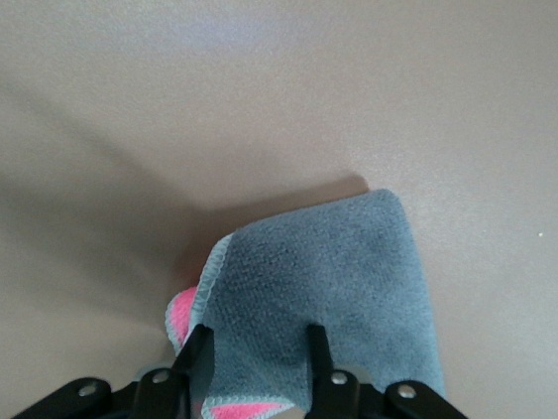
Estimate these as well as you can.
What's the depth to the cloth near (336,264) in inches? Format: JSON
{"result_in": 6.1}
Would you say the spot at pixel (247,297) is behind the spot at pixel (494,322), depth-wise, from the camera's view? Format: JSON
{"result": false}
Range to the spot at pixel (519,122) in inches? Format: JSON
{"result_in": 7.3}
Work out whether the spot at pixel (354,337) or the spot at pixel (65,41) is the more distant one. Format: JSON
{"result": "spot at pixel (354,337)"}
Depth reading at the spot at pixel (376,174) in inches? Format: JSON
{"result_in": 6.9}
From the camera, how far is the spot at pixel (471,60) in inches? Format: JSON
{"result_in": 6.7}
